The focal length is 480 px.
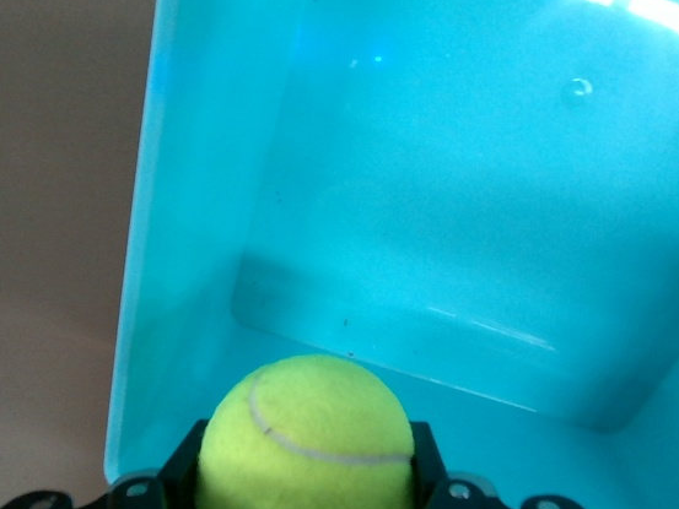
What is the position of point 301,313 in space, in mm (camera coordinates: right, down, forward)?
(-19, 30, 244)

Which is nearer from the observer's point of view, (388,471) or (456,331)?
(388,471)

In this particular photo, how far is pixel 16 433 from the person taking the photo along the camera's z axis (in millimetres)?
292

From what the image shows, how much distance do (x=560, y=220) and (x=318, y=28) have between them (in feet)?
0.438

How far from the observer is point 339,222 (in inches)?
8.76

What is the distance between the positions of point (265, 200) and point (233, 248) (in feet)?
0.089

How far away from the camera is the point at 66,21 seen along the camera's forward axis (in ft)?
0.642

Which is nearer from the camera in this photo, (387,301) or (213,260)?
(213,260)

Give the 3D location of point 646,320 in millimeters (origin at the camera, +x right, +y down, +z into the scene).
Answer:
(152, 33, 231)

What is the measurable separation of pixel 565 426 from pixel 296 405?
0.647 ft

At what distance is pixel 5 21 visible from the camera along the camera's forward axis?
19.7 cm

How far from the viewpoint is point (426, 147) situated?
0.206m

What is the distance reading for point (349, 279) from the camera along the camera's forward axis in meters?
0.234

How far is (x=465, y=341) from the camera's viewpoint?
0.801ft

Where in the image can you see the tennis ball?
(305, 455)

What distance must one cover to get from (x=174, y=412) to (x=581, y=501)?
0.186 m

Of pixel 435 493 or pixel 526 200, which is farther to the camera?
pixel 526 200

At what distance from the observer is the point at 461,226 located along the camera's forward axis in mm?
219
